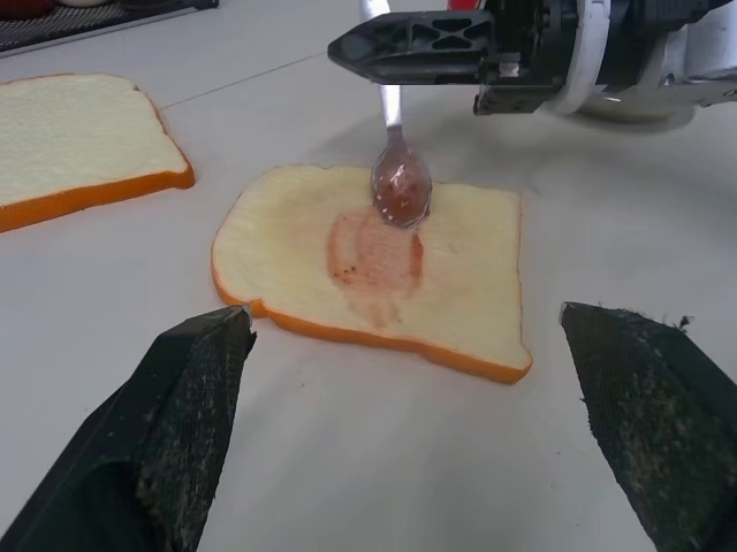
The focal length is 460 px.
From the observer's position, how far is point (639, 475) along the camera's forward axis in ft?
0.24

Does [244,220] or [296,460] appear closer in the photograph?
[296,460]

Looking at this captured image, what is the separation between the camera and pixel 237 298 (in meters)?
0.18

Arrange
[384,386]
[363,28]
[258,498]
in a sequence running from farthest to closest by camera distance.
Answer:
[363,28]
[384,386]
[258,498]

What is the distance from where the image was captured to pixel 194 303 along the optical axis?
0.619 feet

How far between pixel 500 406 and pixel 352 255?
8.5 centimetres

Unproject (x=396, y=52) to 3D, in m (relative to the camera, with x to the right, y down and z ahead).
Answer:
(0.013, -0.100, 0.194)

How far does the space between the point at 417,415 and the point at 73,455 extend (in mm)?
119

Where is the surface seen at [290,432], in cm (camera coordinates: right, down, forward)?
(-2.5, 5.1, 15.3)

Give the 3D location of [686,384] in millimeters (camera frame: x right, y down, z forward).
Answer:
(45, 14, 62)

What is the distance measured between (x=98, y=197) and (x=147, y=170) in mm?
28

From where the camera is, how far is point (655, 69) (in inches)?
7.16

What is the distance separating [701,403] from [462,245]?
0.15 meters

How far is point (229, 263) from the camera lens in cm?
19.2

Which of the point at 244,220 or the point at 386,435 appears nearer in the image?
the point at 386,435

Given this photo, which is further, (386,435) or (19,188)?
(19,188)

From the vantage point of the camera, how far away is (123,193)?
23.2cm

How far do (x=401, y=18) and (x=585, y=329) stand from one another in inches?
6.40

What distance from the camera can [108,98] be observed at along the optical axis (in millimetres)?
283

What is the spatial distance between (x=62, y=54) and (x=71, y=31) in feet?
0.10

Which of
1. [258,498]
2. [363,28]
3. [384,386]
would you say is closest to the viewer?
[258,498]

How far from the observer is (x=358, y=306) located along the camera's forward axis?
17.9 centimetres

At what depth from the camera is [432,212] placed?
218mm
